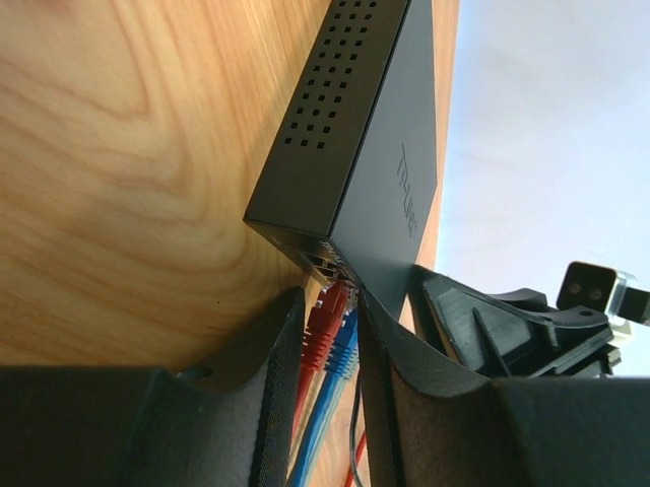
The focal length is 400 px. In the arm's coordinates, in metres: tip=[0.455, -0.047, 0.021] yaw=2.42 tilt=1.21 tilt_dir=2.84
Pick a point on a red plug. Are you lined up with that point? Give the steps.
Red plug: at (322, 327)
Spot straight below the gripper: (328, 300)
Offset right in the picture ≈ -0.006 m
Offset up in the picture ≈ -0.008 m
Picture right, in the arm's axes = (cos(yaw), sin(yaw)) = (cos(2.42), sin(2.42)) = (-0.751, 0.661)
Picture up, in the arm's axes = (-sin(yaw), cos(yaw)) = (-0.661, -0.751)
Move = offset right × picture right + offset up × picture up = -0.006 × (-0.751, 0.661) + (-0.008) × (-0.661, -0.751) = (0.010, 0.002) m
Goal = tip + move = (0.455, -0.047) + (0.010, 0.002) = (0.465, -0.045) m
Distance to move = √(0.010² + 0.002²) = 0.010 m
Lined up (within 0.02 m)? 0.010 < 0.02, so yes
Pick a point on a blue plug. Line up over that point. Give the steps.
Blue plug: at (344, 351)
Spot straight below the gripper: (328, 300)
Offset right in the picture ≈ 0.019 m
Offset up in the picture ≈ -0.040 m
Picture right, in the arm's axes = (cos(yaw), sin(yaw)) = (cos(2.42), sin(2.42)) = (-0.751, 0.661)
Picture up, in the arm's axes = (-sin(yaw), cos(yaw)) = (-0.661, -0.751)
Move = offset right × picture right + offset up × picture up = 0.019 × (-0.751, 0.661) + (-0.040) × (-0.661, -0.751) = (0.012, 0.043) m
Goal = tip + move = (0.455, -0.047) + (0.012, 0.043) = (0.467, -0.004) m
Distance to move = √(0.012² + 0.043²) = 0.045 m
Lined up before the move (within 0.02 m)? 0.045 ≥ 0.02, so no
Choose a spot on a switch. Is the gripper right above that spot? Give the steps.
Switch: at (391, 133)
Spot straight below the gripper: (328, 300)
Offset right in the picture ≈ 0.017 m
Offset up in the picture ≈ 0.060 m
Picture right, in the arm's axes = (cos(yaw), sin(yaw)) = (cos(2.42), sin(2.42)) = (-0.751, 0.661)
Picture up, in the arm's axes = (-sin(yaw), cos(yaw)) = (-0.661, -0.751)
Move = offset right × picture right + offset up × picture up = 0.017 × (-0.751, 0.661) + 0.060 × (-0.661, -0.751) = (-0.052, -0.034) m
Goal = tip + move = (0.455, -0.047) + (-0.052, -0.034) = (0.403, -0.081) m
Distance to move = √((-0.052)² + (-0.034)²) = 0.062 m
Lined up (within 0.02 m)? 0.062 ≥ 0.02, so no
